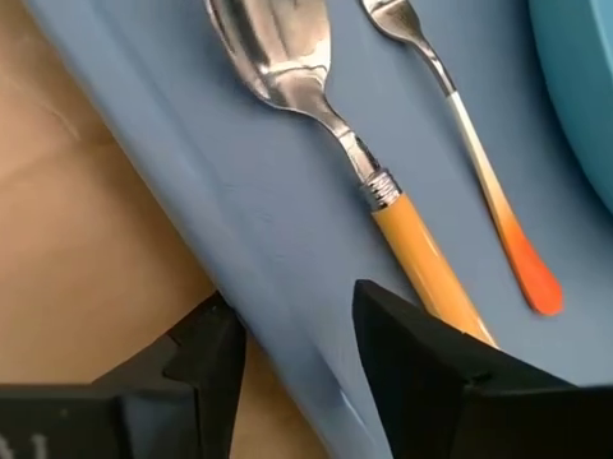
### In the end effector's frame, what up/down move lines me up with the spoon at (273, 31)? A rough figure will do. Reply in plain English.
For the arm to point straight at the spoon at (273, 31), its up/down shift in the end effector's frame is 3 inches up.

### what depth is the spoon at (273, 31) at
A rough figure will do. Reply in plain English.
From the lens, the spoon at (273, 31) is about 5 inches away.

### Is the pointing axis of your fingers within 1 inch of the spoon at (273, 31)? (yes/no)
no

